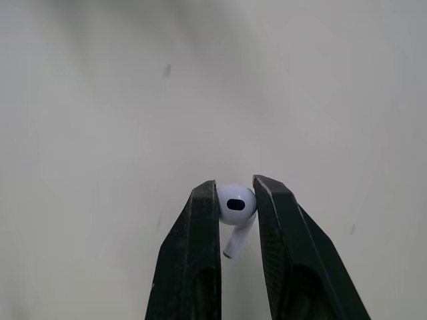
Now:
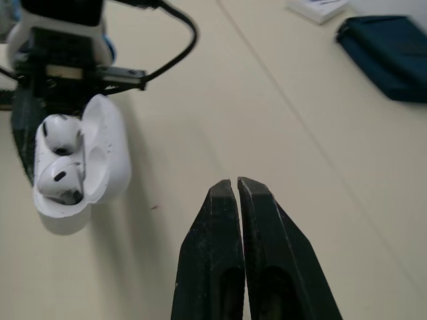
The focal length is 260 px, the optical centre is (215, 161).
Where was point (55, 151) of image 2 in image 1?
moved
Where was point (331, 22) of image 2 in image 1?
out of view
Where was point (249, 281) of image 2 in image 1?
on the gripper
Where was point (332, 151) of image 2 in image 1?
[382, 20]
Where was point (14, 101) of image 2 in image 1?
moved
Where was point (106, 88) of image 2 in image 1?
out of view
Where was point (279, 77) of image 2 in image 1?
out of view
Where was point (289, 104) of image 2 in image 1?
out of view
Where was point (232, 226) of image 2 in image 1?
on the gripper
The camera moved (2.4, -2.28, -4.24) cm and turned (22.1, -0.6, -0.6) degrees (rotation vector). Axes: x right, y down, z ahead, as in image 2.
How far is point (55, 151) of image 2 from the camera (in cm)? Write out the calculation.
In image 1: it moved, so can't triangulate
Depth ≈ 10.7 cm
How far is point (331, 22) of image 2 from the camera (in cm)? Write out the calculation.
In image 1: out of view, so can't triangulate
Depth ≈ 60.4 cm
